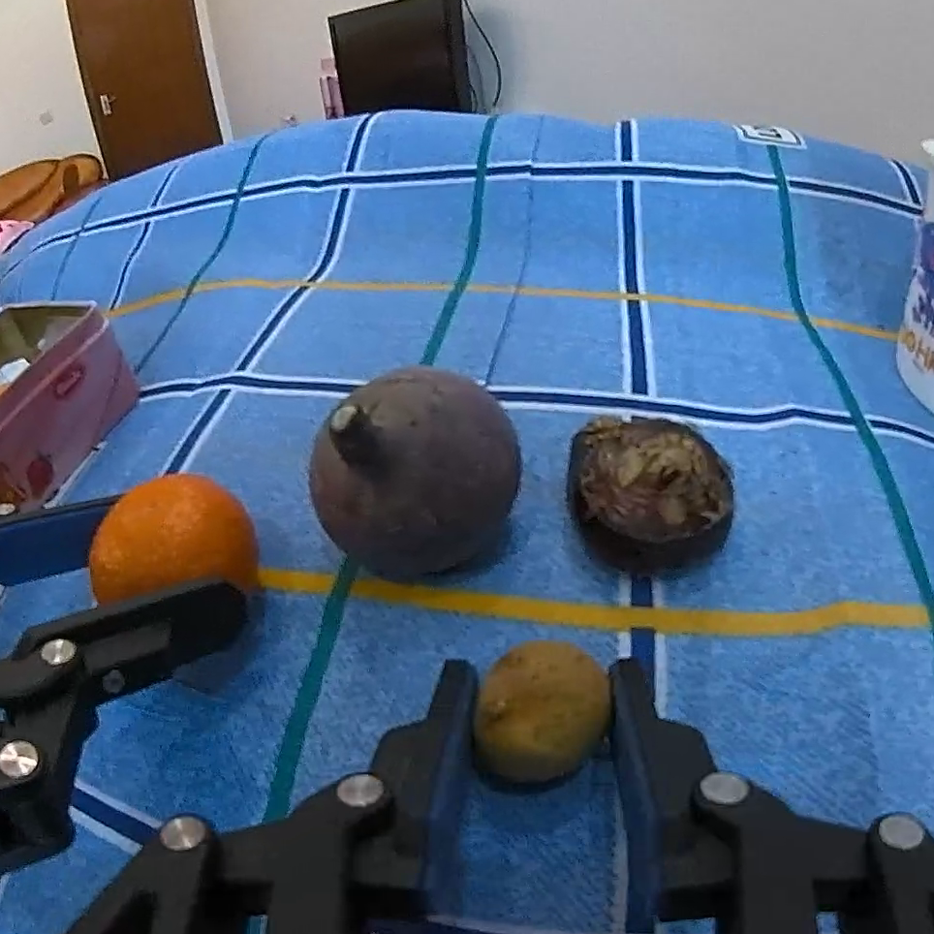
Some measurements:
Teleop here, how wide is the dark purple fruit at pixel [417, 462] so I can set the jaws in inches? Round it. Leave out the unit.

2

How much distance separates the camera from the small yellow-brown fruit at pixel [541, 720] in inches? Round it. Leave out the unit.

4

